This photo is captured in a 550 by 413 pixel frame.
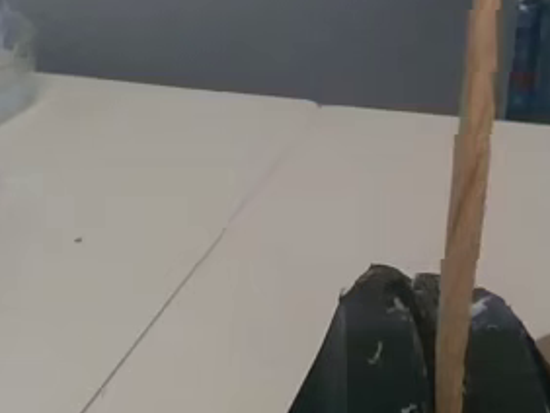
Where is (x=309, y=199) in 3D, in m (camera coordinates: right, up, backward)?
(0.024, 0.004, -0.531)

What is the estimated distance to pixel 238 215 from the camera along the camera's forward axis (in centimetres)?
52.2

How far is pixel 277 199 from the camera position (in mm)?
535

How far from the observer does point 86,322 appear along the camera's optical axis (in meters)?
0.442

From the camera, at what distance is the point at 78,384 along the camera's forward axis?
15.69 inches

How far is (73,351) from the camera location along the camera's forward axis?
421mm

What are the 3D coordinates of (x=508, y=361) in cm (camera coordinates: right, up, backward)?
(2.1, -1.4, -6.8)

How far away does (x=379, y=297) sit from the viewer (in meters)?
0.078

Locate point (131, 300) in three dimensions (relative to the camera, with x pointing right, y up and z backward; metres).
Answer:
(-0.082, -0.055, -0.454)

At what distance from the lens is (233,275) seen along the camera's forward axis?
0.466m

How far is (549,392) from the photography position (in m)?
0.066

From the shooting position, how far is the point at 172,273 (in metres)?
0.474
